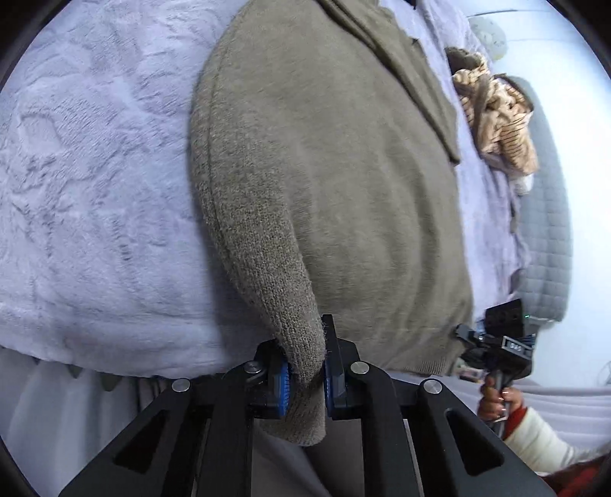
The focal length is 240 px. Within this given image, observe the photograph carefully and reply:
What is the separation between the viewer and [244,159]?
0.086 metres

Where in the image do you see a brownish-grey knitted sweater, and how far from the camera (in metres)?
(324,172), 0.135 metres

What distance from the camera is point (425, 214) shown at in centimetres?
21.6

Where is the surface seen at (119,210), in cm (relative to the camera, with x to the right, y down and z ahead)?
(-7.7, -2.0, 7.2)

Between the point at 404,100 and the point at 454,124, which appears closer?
the point at 404,100

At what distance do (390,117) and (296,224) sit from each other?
16.7cm

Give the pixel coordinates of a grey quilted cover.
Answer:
(550, 237)

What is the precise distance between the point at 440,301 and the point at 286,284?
8.85 inches

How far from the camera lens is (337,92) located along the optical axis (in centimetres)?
14.3

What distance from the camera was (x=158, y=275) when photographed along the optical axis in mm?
84

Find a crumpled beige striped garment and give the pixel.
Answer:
(500, 118)

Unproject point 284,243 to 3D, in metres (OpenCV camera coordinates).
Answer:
(-0.008, -0.006, 0.087)

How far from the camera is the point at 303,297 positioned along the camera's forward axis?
0.289 feet

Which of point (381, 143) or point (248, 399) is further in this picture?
point (381, 143)

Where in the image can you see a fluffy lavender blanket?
(95, 191)

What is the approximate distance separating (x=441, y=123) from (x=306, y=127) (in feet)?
1.029

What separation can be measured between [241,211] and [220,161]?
2.3 centimetres

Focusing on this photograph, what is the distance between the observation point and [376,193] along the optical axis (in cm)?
16.6

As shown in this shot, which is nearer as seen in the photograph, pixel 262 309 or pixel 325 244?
pixel 262 309

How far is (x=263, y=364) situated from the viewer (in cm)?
8.1

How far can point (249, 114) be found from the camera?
93mm
